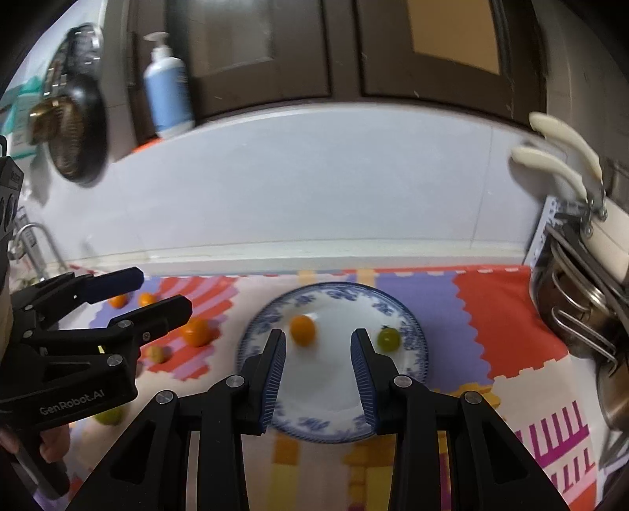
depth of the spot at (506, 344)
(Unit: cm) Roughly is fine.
24 centimetres

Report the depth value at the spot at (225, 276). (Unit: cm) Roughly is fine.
38 centimetres

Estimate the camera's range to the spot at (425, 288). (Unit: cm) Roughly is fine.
33 centimetres

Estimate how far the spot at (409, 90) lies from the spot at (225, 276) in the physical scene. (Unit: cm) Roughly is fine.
41 centimetres

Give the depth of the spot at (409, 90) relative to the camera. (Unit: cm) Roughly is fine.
25 centimetres

